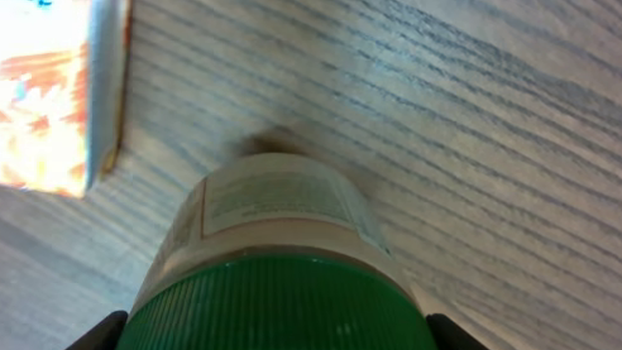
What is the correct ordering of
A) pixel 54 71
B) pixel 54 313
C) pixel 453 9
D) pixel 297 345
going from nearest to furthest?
1. pixel 297 345
2. pixel 54 71
3. pixel 453 9
4. pixel 54 313

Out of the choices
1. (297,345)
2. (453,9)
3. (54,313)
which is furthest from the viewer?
(54,313)

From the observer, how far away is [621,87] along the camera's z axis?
0.539 feet

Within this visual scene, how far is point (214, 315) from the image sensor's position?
0.065 metres

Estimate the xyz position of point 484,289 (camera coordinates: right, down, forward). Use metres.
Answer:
(0.077, 0.052, 0.185)

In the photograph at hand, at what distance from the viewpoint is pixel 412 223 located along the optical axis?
17.6 cm

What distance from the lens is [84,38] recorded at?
129 mm

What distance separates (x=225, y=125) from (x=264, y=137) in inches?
0.64

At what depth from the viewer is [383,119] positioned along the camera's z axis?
165 millimetres

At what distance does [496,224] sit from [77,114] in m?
0.168

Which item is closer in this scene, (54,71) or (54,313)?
(54,71)

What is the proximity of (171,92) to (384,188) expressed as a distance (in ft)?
0.310

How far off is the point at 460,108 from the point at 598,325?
12.3cm

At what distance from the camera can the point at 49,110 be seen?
0.132 m

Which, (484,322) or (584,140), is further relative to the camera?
(484,322)

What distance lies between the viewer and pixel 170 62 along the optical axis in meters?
0.157

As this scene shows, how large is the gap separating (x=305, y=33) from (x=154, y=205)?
0.094 m

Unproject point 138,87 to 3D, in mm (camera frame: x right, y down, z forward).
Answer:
(-68, -34, 159)

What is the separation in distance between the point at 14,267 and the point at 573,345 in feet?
0.853

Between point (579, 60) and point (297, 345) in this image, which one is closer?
point (297, 345)

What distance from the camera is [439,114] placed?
16.5 cm

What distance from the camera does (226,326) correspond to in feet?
0.206

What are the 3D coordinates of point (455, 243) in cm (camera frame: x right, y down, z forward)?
(6.2, 3.0, 17.9)
